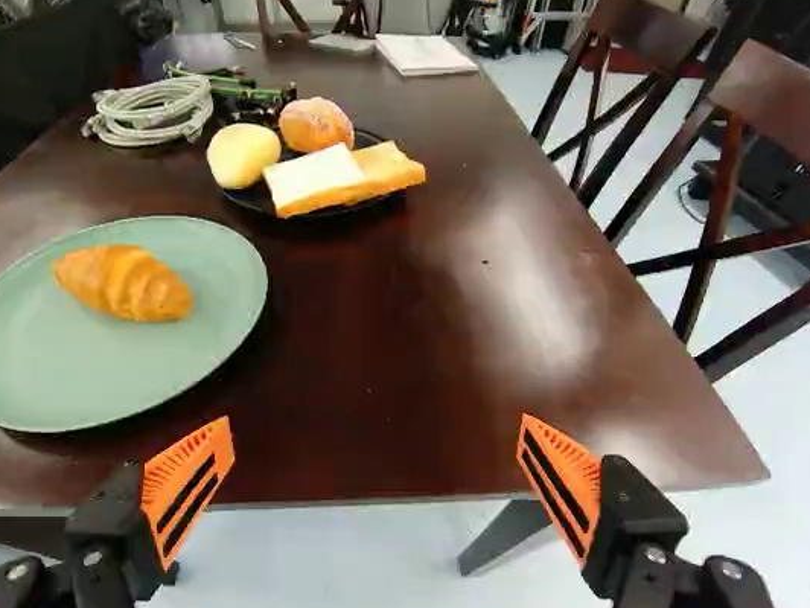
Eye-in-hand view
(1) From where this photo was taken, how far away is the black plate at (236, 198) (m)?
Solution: Roughly 0.444 meters
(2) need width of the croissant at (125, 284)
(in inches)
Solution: Roughly 2.6 inches
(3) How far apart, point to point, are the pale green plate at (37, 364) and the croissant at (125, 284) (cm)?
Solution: Roughly 9.4 centimeters
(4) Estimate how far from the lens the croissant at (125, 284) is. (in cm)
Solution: Roughly 30.4 centimeters
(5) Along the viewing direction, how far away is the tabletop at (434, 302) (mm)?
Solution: Roughly 353 millimeters
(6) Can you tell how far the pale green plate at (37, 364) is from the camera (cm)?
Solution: Roughly 29.0 centimeters
